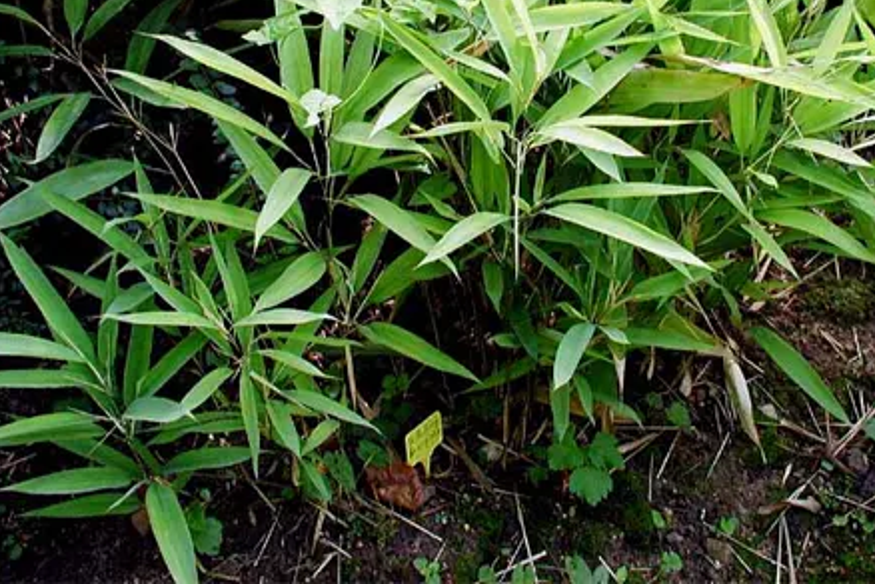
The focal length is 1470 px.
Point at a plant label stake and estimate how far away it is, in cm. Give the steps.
Pixel: (424, 441)
Endpoints: (412, 465), (436, 411)
Span in pixels = sqrt((436 - 412)^2 + (465 - 411)^2) = 59 px
Actual span ≈ 7.1 cm
Distance = focal length * actual span / span in pixels = 1470 * 7.1 / 59 = 176.9 cm
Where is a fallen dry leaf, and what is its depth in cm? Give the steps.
Pixel: (396, 485)
Endpoints: (366, 471), (424, 499)
Span in pixels = sqrt((424 - 366)^2 + (499 - 471)^2) = 64 px
Actual span ≈ 7.9 cm
Distance = focal length * actual span / span in pixels = 1470 * 7.9 / 64 = 181.5 cm
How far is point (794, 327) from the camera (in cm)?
206.0
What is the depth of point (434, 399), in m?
1.874
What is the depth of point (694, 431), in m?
1.903
